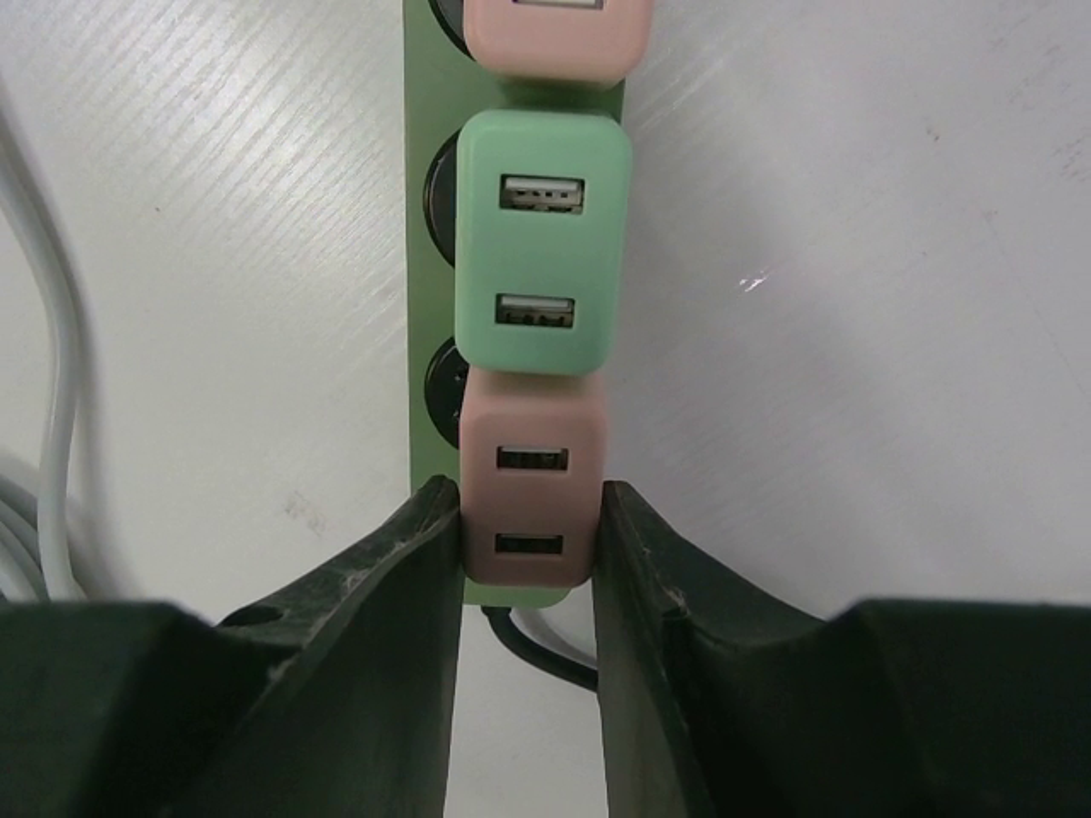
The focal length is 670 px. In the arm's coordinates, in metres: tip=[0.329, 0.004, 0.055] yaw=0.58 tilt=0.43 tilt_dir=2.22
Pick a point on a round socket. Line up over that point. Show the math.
Round socket: pixel (445, 379)
Where the gripper would land: (537, 399)
Offset right in the image ≈ -0.020 m
Offset up in the image ≈ 0.018 m
Image right, in the arm's axes = (cos(yaw), sin(yaw)) = (cos(0.58), sin(0.58)) = (0.836, 0.548)
Image up, in the arm's axes = (-sin(yaw), cos(yaw)) = (-0.548, 0.836)
Move = offset right × image right + offset up × image up = -0.020 × (0.836, 0.548) + 0.018 × (-0.548, 0.836) = (-0.027, 0.004) m
Goal = tip + move = (0.329, 0.004) + (-0.027, 0.004) = (0.302, 0.008) m
Distance to move = √((-0.027)² + 0.004²) = 0.027 m
Lined up before the move (within 0.02 m)? 0.027 ≥ 0.02, so no
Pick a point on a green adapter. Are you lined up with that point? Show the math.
Green adapter: pixel (542, 174)
Where the gripper would land: (537, 399)
Offset right in the image ≈ 0.004 m
Offset up in the image ≈ 0.069 m
Image right, in the arm's axes = (cos(yaw), sin(yaw)) = (cos(0.58), sin(0.58)) = (0.836, 0.548)
Image up, in the arm's axes = (-sin(yaw), cos(yaw)) = (-0.548, 0.836)
Move = offset right × image right + offset up × image up = 0.004 × (0.836, 0.548) + 0.069 × (-0.548, 0.836) = (-0.034, 0.060) m
Goal = tip + move = (0.329, 0.004) + (-0.034, 0.060) = (0.295, 0.064) m
Distance to move = √((-0.034)² + 0.060²) = 0.069 m
Lined up (within 0.02 m)? 0.069 ≥ 0.02, so no
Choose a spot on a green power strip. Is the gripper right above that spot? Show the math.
Green power strip: pixel (449, 86)
Where the gripper would land: (537, 399)
Offset right in the image ≈ -0.017 m
Offset up in the image ≈ 0.080 m
Image right, in the arm's axes = (cos(yaw), sin(yaw)) = (cos(0.58), sin(0.58)) = (0.836, 0.548)
Image up, in the arm's axes = (-sin(yaw), cos(yaw)) = (-0.548, 0.836)
Move = offset right × image right + offset up × image up = -0.017 × (0.836, 0.548) + 0.080 × (-0.548, 0.836) = (-0.058, 0.058) m
Goal = tip + move = (0.329, 0.004) + (-0.058, 0.058) = (0.271, 0.062) m
Distance to move = √((-0.058)² + 0.058²) = 0.082 m
Lined up (within 0.02 m)? 0.082 ≥ 0.02, so no
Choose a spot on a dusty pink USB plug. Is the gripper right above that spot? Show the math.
Dusty pink USB plug: pixel (532, 430)
Where the gripper would land: (537, 399)
Offset right in the image ≈ 0.002 m
Offset up in the image ≈ 0.029 m, after correcting for the viewing angle (in raw pixels, the point is below the landing spot)
Image right, in the arm's axes = (cos(yaw), sin(yaw)) = (cos(0.58), sin(0.58)) = (0.836, 0.548)
Image up, in the arm's axes = (-sin(yaw), cos(yaw)) = (-0.548, 0.836)
Move = offset right × image right + offset up × image up = 0.002 × (0.836, 0.548) + 0.029 × (-0.548, 0.836) = (-0.014, 0.025) m
Goal = tip + move = (0.329, 0.004) + (-0.014, 0.025) = (0.315, 0.029) m
Distance to move = √((-0.014)² + 0.025²) = 0.029 m
Lined up (within 0.02 m)? 0.029 ≥ 0.02, so no
